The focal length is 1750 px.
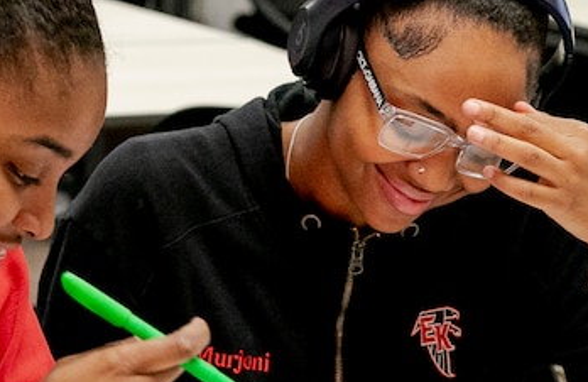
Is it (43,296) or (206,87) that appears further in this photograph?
(206,87)

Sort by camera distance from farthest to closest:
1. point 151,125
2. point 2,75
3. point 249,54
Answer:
point 249,54, point 151,125, point 2,75

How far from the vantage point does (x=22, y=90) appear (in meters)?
1.11

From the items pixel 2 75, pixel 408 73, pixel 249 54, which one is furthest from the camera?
pixel 249 54

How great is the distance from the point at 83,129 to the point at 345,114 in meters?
0.49

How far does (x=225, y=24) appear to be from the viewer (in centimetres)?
624

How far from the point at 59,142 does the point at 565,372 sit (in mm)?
846

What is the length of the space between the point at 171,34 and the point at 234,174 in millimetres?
1702

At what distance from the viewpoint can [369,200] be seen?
5.26 feet

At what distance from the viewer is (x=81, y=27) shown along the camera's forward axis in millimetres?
1151

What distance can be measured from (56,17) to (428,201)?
54 cm

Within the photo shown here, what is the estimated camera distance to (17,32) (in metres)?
1.11

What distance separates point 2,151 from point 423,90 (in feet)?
1.70

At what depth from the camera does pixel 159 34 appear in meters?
3.38

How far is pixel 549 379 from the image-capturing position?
81.4 inches

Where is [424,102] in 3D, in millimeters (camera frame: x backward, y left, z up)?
(-1528, -115, 78)

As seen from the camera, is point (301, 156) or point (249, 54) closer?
point (301, 156)

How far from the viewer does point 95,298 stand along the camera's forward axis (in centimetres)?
122

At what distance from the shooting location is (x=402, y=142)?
153 cm

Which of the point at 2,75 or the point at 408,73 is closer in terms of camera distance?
the point at 2,75

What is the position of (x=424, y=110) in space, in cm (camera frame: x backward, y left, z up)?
(-153, -11, 7)

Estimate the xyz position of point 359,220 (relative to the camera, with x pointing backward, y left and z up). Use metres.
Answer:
(-1.69, -0.06, -0.03)

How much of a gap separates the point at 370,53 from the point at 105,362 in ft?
1.80
